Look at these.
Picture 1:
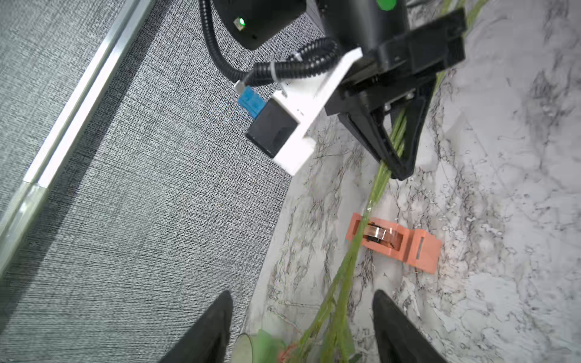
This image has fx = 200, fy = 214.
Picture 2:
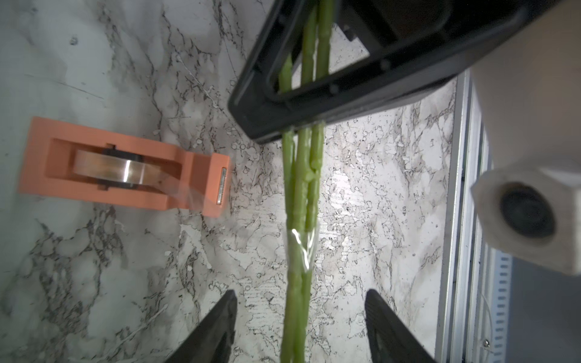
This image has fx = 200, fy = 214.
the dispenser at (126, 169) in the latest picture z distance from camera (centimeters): 12.4
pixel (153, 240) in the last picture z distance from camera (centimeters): 18.0
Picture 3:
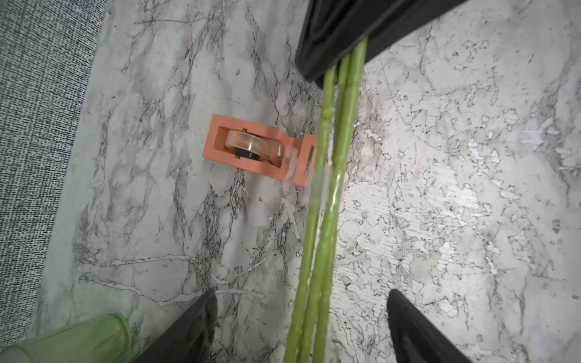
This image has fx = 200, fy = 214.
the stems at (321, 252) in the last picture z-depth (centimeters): 7.7
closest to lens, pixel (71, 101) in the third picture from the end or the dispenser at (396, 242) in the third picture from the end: dispenser at (396, 242) in the third picture from the end
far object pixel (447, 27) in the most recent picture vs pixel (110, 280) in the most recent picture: pixel (110, 280) in the most recent picture
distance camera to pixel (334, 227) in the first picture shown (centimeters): 41.6
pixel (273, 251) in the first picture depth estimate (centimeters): 53.8
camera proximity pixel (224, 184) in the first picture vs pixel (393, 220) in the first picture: pixel (393, 220) in the first picture
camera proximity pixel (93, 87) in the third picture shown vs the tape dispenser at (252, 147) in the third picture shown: tape dispenser at (252, 147) in the third picture shown
